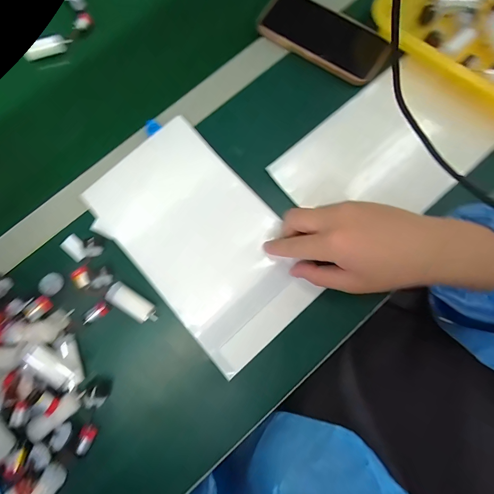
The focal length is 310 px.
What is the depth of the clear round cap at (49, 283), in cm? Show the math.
Edge pixels: (38, 284), (64, 284)
Real size ≈ 2.9 cm
Apparent size = 64 - 38 = 26 px
Distance from the camera = focal length · real size / apparent size = 310 · 2.9 / 26 = 34.6 cm
